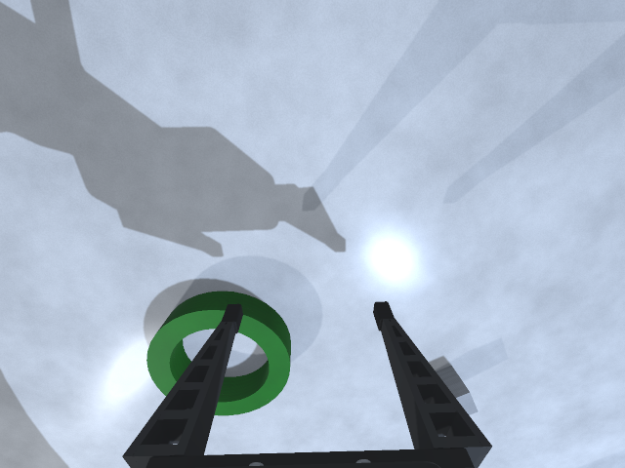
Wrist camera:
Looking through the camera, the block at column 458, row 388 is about 22.5 centimetres away.
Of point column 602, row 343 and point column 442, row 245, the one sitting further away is point column 602, row 343.
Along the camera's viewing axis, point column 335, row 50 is 15.1 centimetres out.
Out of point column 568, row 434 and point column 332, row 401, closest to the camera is point column 332, row 401.
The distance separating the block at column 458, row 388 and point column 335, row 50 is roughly 28.0 centimetres.
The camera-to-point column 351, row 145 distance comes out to 17.0 centimetres.
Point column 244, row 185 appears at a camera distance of 17.6 centimetres.
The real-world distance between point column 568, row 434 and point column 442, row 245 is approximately 30.7 centimetres.
